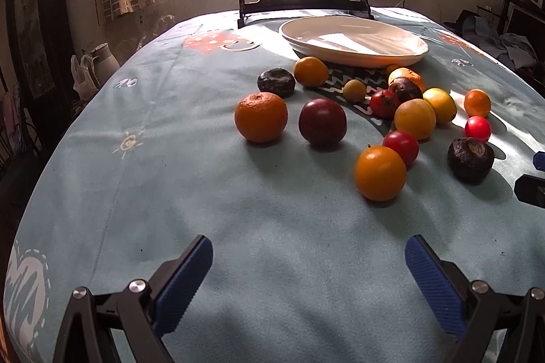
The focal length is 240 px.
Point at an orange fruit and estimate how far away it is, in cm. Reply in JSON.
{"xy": [261, 115], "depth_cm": 18.3}
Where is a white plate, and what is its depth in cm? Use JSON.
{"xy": [345, 40], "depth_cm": 39.3}
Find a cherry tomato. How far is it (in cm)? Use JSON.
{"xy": [384, 101], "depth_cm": 21.4}
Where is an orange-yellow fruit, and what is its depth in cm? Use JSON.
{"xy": [414, 117], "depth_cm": 19.0}
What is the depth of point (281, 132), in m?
0.201
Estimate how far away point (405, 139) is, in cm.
17.3
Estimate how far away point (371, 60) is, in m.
0.276
